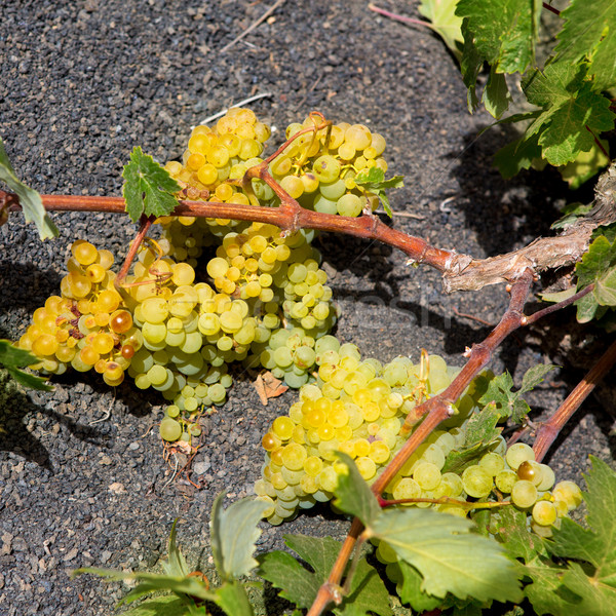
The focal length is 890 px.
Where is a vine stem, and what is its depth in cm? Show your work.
Position in the image: (275, 218)
Edge pixels: (41, 196), (454, 255)
Size in pixels = √((454 − 41)² + (255 − 196)²) = 417 px
Actual size ≈ 23.1 cm
Depth = focal length × actual size ÷ size in pixels = 890 × 23.1 ÷ 417 = 49.3 cm
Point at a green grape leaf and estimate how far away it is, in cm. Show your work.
Position in the image: (449, 553)
Edge pixels: (377, 518), (521, 592)
Size in pixels = √((521 − 377)² + (592 − 518)²) = 162 px
Actual size ≈ 7.6 cm
Depth = focal length × actual size ÷ size in pixels = 890 × 7.6 ÷ 162 = 41.8 cm
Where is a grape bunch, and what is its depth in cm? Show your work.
Position in the image: (214, 275)
Edge pixels: (47, 371), (377, 133)
Size in pixels = √((377 − 47)² + (371 − 133)²) = 407 px
Actual size ≈ 23.2 cm
Depth = focal length × actual size ÷ size in pixels = 890 × 23.2 ÷ 407 = 50.7 cm
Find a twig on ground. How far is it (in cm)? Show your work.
Position in the image: (235, 106)
Edge pixels: (201, 122), (271, 92)
Size in pixels = √((271 − 201)² + (122 − 92)²) = 76 px
Actual size ≈ 4.8 cm
Depth = focal length × actual size ÷ size in pixels = 890 × 4.8 ÷ 76 = 56.2 cm
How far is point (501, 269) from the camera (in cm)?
51.6
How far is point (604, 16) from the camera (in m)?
0.444
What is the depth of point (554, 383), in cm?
58.6
